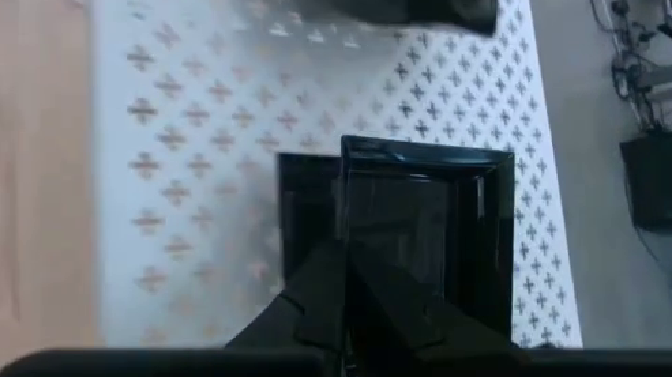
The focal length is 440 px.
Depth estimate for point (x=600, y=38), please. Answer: Estimated at 237.6 centimetres.
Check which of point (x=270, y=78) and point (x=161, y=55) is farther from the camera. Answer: Looks like point (x=270, y=78).
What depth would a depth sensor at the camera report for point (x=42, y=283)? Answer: Roughly 21.3 centimetres.
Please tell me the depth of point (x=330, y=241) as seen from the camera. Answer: Point (x=330, y=241) sits about 10.5 centimetres away.
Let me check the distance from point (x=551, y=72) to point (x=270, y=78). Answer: 221.7 centimetres
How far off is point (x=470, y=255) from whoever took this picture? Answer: Roughly 13.4 centimetres from the viewpoint.
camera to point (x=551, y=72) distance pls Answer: Roughly 206.6 centimetres.
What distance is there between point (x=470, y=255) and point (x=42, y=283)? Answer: Just about 20.7 centimetres.
